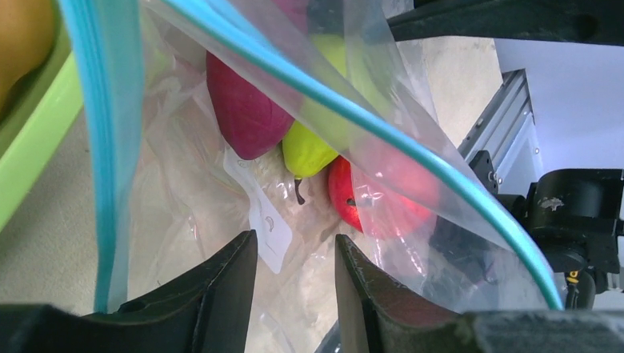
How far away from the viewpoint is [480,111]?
1.495ft

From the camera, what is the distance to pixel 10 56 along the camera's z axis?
0.100 metres

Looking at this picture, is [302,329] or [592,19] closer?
[592,19]

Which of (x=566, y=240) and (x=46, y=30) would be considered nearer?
(x=46, y=30)

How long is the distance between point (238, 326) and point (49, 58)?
108 mm

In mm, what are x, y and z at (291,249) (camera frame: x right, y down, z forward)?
(-14, 52, 245)

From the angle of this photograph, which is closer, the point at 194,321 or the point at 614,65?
the point at 194,321

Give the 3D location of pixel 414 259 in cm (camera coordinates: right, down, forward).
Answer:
(9.8, 7.9, 32.6)

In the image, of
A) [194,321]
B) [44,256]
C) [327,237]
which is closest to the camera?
[194,321]

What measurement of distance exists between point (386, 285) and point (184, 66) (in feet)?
0.537

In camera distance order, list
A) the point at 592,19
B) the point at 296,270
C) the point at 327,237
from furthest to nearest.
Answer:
the point at 327,237 > the point at 296,270 > the point at 592,19

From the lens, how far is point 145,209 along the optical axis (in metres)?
0.180

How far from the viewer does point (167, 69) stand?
0.612ft

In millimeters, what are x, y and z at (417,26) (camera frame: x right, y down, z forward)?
(39, -55, 128)

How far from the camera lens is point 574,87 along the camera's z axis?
515 mm

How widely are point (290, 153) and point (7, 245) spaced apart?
0.144 m

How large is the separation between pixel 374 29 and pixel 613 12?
0.262ft

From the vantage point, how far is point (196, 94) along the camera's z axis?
19.7 centimetres

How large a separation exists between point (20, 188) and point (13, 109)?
38mm

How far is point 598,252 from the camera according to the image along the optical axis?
27.5 cm

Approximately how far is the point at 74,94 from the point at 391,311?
0.320 ft

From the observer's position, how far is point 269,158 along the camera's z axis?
0.231 m

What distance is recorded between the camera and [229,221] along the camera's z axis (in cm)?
21.2
